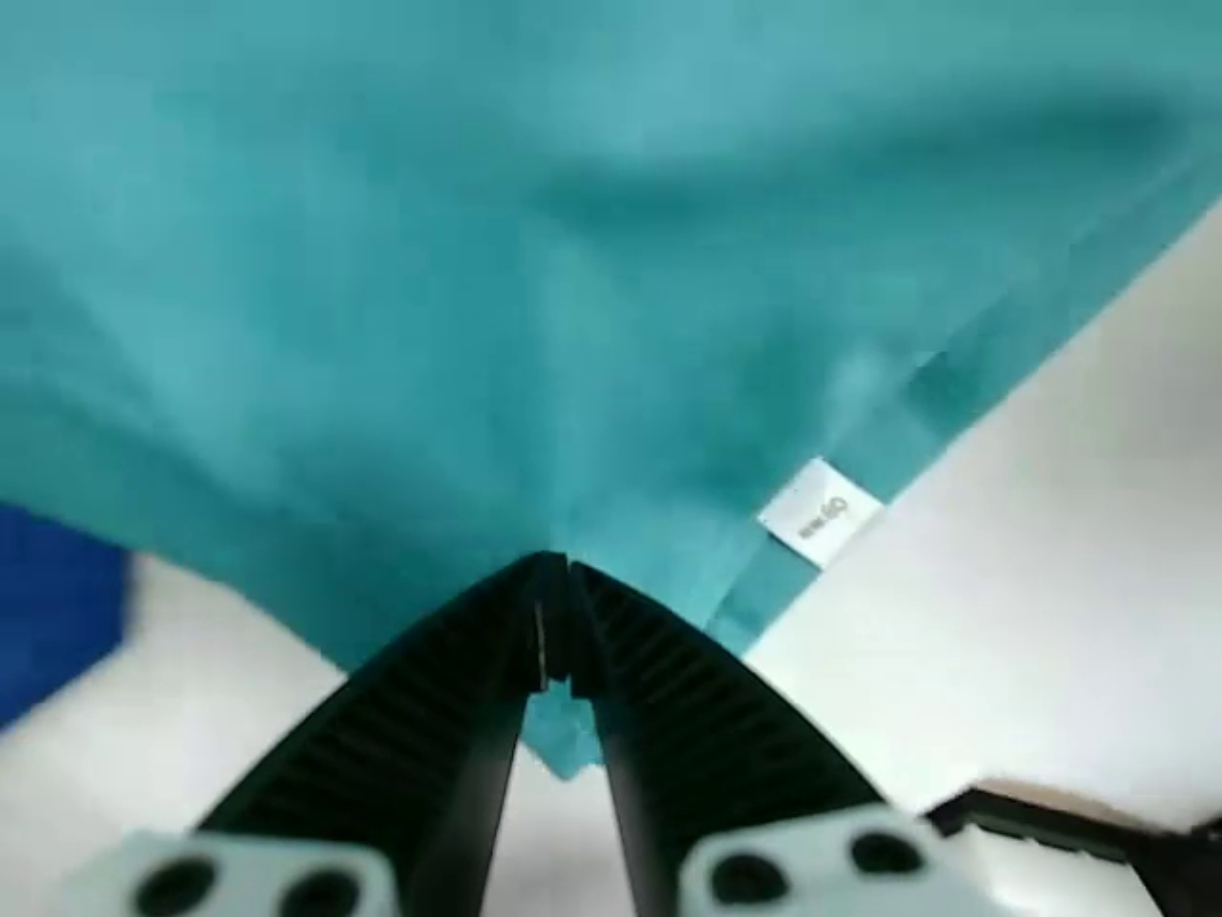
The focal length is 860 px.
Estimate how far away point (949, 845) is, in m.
0.183
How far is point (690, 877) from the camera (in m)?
0.072
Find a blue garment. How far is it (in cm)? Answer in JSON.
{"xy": [401, 297], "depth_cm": 11.7}
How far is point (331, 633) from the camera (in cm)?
14.1
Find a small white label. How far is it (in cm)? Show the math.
Location: (821, 507)
Endpoints: (787, 545), (849, 480)
Size in the image = sqrt((849 - 787)^2 + (545 - 480)^2) = 90 px
Physical size ≈ 1.4 cm
Distance = focal length * physical size / size in the image = 860 * 1.4 / 90 = 13.4 cm
